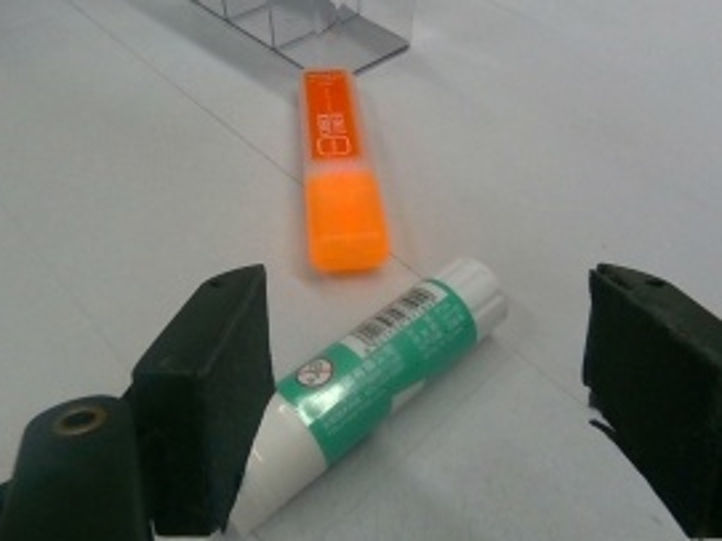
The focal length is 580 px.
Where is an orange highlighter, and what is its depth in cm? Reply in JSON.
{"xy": [347, 241], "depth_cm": 18.7}
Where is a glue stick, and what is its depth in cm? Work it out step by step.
Position in the image: (355, 382)
Edge pixels: (323, 352), (379, 420)
Apparent size = sqrt((379 - 323)^2 + (420 - 352)^2) = 88 px
Actual size: about 2.3 cm
Distance = focal length * actual size / apparent size = 580 * 2.3 / 88 = 15.2 cm
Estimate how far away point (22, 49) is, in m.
0.293
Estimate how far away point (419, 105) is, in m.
0.266
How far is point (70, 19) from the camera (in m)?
0.312
